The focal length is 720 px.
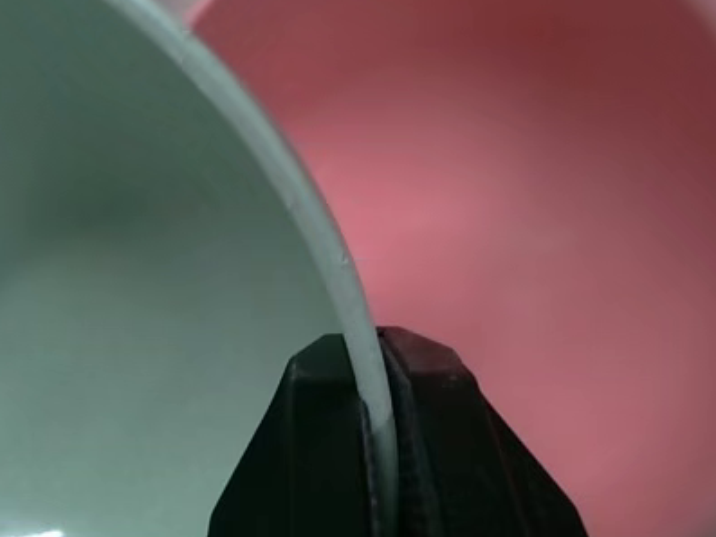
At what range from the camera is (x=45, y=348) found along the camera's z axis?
4.89 inches

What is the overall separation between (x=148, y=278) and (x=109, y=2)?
0.056 meters

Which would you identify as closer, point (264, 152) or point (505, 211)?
point (264, 152)

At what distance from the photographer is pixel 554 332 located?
170mm

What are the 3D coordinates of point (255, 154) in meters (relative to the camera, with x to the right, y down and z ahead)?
(-0.010, -0.011, 0.071)

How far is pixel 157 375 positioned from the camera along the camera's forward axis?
11.7cm

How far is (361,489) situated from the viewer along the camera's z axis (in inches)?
2.48

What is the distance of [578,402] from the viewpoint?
0.166m

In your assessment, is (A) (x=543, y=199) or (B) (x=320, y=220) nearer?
(B) (x=320, y=220)

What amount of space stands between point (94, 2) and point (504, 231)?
0.125 meters

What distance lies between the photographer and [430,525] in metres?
0.062

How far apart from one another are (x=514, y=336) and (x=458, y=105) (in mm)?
58

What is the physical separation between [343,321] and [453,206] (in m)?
0.112

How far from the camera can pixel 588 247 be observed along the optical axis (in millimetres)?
167

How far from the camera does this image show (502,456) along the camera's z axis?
67 mm

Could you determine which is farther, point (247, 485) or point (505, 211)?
point (505, 211)

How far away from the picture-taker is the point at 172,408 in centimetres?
11.8

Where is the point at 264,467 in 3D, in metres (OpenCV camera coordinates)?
(-0.009, 0.019, 0.065)

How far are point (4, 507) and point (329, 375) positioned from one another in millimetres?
94

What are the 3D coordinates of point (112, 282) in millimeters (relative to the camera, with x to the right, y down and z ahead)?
(-41, 2, 116)
